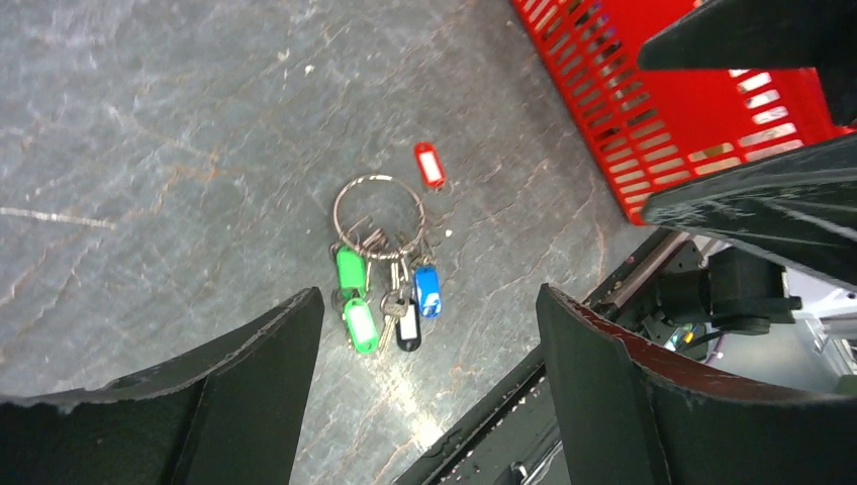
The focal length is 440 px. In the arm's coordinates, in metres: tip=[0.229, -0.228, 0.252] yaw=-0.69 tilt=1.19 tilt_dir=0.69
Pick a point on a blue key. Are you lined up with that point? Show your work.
Blue key: pixel (426, 282)
Going straight down, the gripper lands at: (310, 336)
Error right in the picture ~ 0.102 m
Error up in the picture ~ 0.051 m
Picture right, in the arm's axes = (cos(yaw), sin(yaw)) = (cos(-0.69), sin(-0.69)) = (0.771, -0.637)
Picture up, in the arm's axes = (-sin(yaw), cos(yaw)) = (0.637, 0.771)
Move = error right * picture right + error up * picture up = 0.102 * (0.771, -0.637) + 0.051 * (0.637, 0.771) = (0.111, -0.026) m
New position = tip + move = (0.229, -0.228) + (0.111, -0.026) = (0.340, -0.254) m
Distance to move = sqrt(0.111**2 + (-0.026)**2) = 0.114 m
Lined up (within 0.02 m)? 0.114 >= 0.02, so no
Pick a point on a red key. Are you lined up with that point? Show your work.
Red key: pixel (423, 151)
Going straight down, the gripper lands at: (310, 336)
Error right in the picture ~ 0.097 m
Error up in the picture ~ 0.184 m
Picture right, in the arm's axes = (cos(yaw), sin(yaw)) = (cos(-0.69), sin(-0.69)) = (0.771, -0.637)
Picture up, in the arm's axes = (-sin(yaw), cos(yaw)) = (0.637, 0.771)
Move = error right * picture right + error up * picture up = 0.097 * (0.771, -0.637) + 0.184 * (0.637, 0.771) = (0.192, 0.080) m
New position = tip + move = (0.229, -0.228) + (0.192, 0.080) = (0.421, -0.148) m
Distance to move = sqrt(0.192**2 + 0.080**2) = 0.208 m
Lined up (within 0.02 m)? 0.208 >= 0.02, so no
